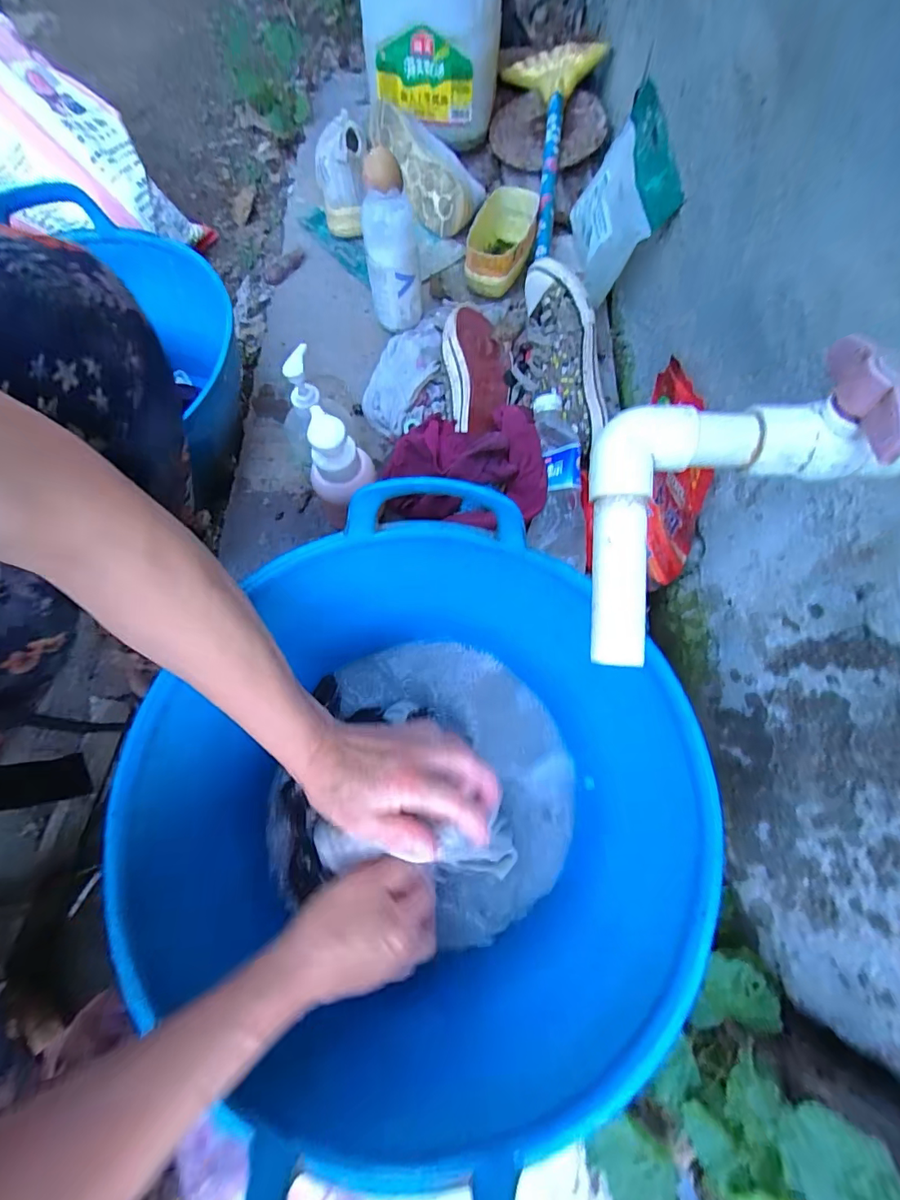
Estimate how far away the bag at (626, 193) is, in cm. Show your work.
Edges: (650, 80), (595, 307)
Real span: about 30.4 cm
Apparent span = sqrt((650 - 595)^2 + (307 - 80)^2) = 234 px
Focal length: about 480 px
Depth = focal length * real span / apparent span = 480 * 30.4 / 234 = 62.4 cm
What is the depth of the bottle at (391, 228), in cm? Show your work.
Edges: (377, 146), (401, 332)
Real span: about 23.3 cm
Apparent span = sqrt((401 - 377)^2 + (332 - 146)^2) = 188 px
Depth = focal length * real span / apparent span = 480 * 23.3 / 188 = 59.5 cm
